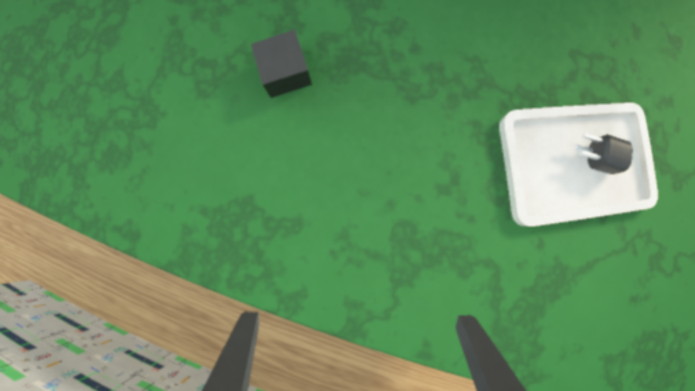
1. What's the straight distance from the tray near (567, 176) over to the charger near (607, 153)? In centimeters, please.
3.8 cm
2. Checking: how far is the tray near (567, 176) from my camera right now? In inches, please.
12.2 in
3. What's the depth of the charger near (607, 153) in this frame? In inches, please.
11.1 in
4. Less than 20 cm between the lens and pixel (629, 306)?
No
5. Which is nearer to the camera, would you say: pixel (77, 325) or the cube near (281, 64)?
The cube near (281, 64)
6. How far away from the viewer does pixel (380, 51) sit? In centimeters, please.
32.2 cm
